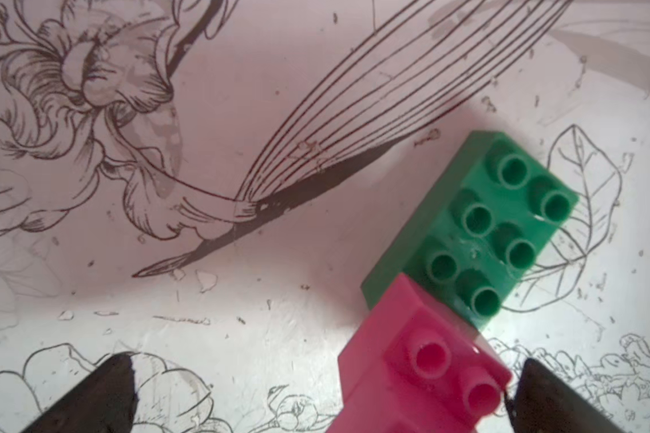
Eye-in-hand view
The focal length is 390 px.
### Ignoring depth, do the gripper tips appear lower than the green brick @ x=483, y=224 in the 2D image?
yes

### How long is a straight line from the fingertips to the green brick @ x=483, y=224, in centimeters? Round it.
6

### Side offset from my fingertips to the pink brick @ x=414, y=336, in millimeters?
right: 21

